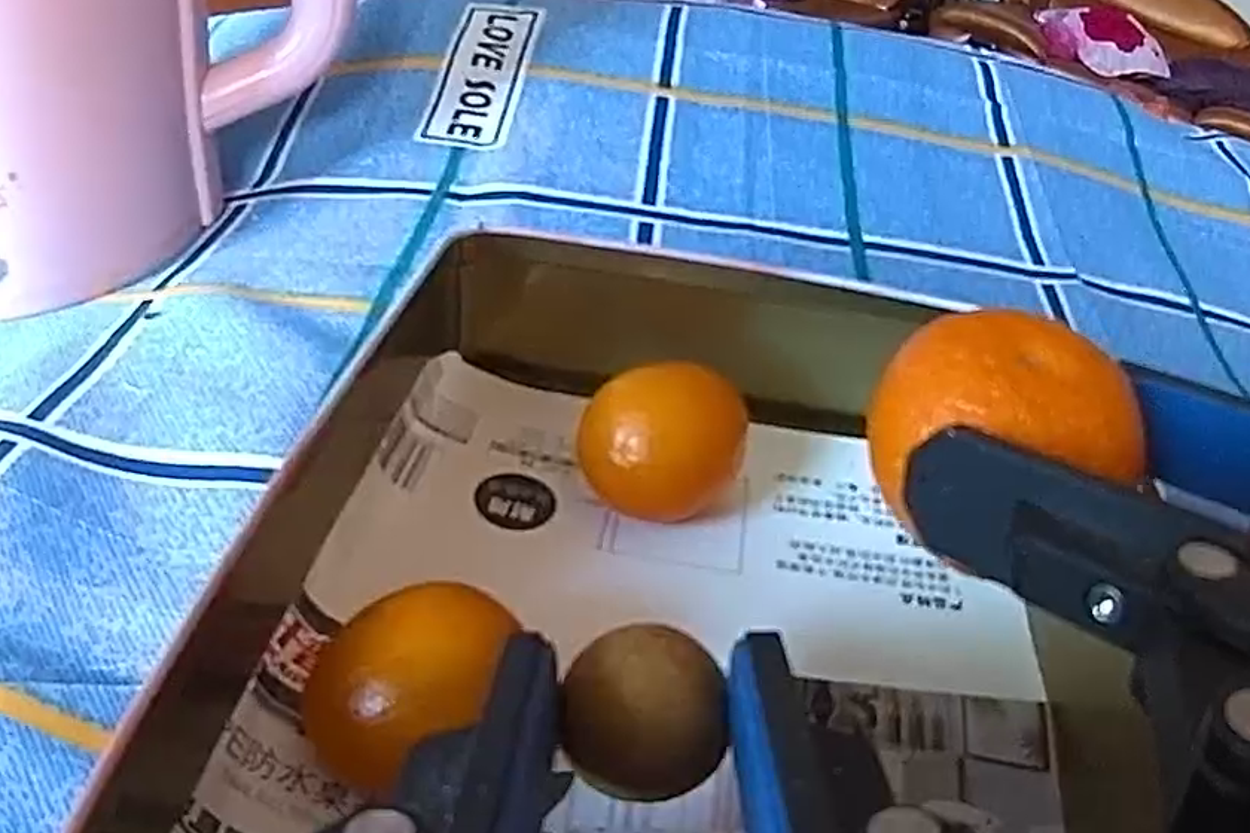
1. Ranking the objects by how close they appear to the image's bottom edge, closest first, does the pink kettle rank above the round brown fruit at [646, 692]?
No
2. Would the round brown fruit at [646, 692] need a longer hook than the pink kettle to pull it in to the camera?
No
3. Which way would a fan aimed from the pink kettle at the round brown fruit at [646, 692] push the air, left or right as seen by the camera?
Right
4. If we want the round brown fruit at [646, 692] and the pink kettle less likely to touch, which way should the round brown fruit at [646, 692] be nudged sideways in the picture, right or left?
Right
5. Is the claim 'the orange at [662, 438] is nearer the camera than the round brown fruit at [646, 692]' false?
Yes
